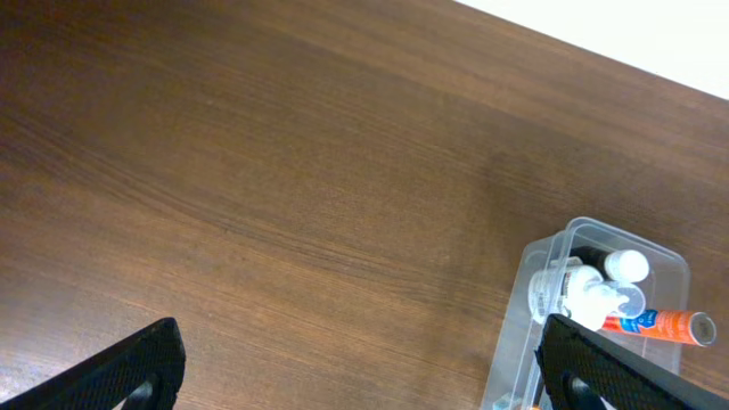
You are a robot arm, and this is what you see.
> Tool frame: the container at (x=509, y=357)'s up/down offset from the tool axis?
down 27.1cm
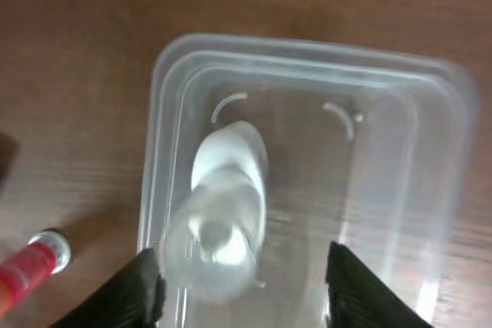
> Tool frame: the white bottle at (x=200, y=249)'s up/down offset from the tool axis?
up 0.3cm
